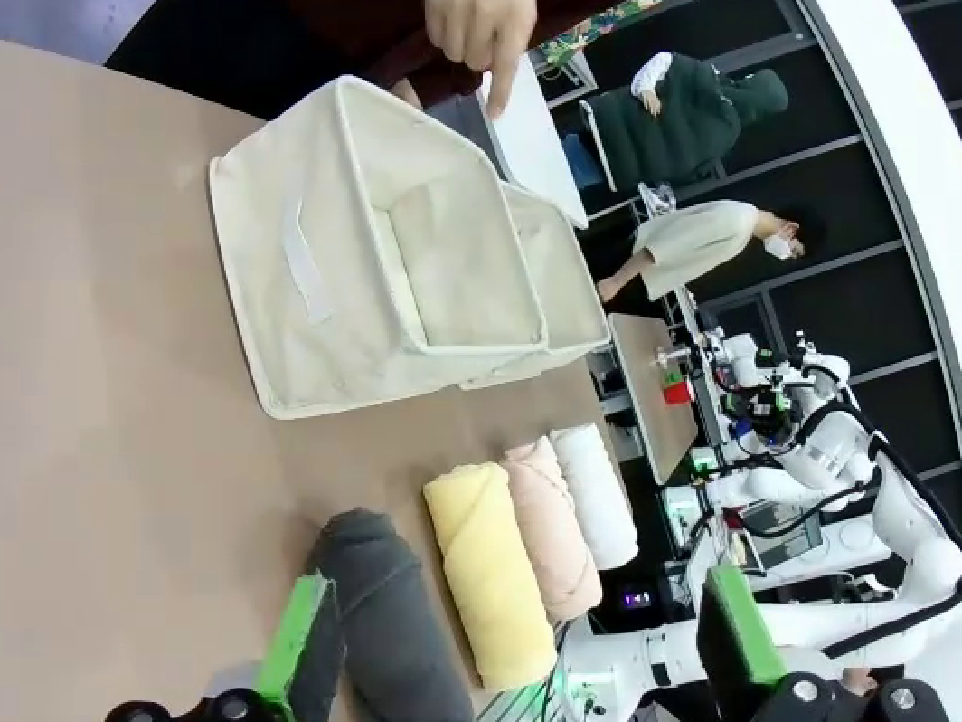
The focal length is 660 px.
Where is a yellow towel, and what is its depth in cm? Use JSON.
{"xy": [469, 500], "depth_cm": 58.9}
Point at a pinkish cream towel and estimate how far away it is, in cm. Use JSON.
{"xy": [566, 576], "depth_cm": 73.5}
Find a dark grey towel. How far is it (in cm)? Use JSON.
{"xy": [405, 677], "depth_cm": 41.9}
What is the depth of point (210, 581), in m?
0.365
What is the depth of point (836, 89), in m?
3.846
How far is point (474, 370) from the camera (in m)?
0.578
